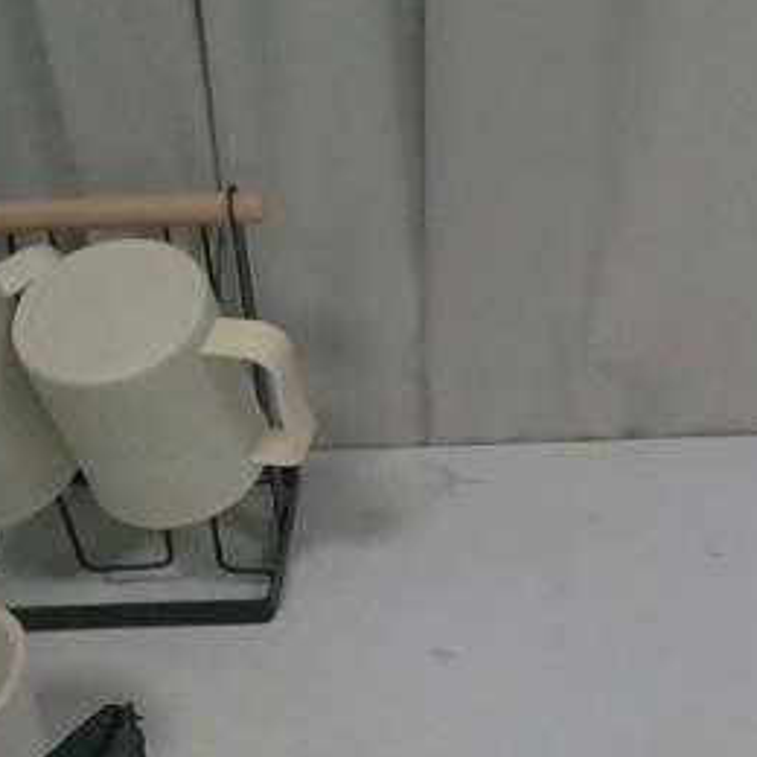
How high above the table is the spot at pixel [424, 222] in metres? about 0.140m
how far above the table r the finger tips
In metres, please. about 0.261m
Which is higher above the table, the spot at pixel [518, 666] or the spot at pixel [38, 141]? the spot at pixel [38, 141]
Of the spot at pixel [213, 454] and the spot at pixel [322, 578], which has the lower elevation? the spot at pixel [322, 578]
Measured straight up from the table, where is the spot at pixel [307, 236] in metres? about 0.134m
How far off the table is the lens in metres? about 0.333m
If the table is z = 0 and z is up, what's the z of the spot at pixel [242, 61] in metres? about 0.221m
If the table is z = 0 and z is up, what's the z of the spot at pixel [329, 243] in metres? about 0.130m
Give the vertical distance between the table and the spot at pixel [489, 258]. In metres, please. about 0.120m
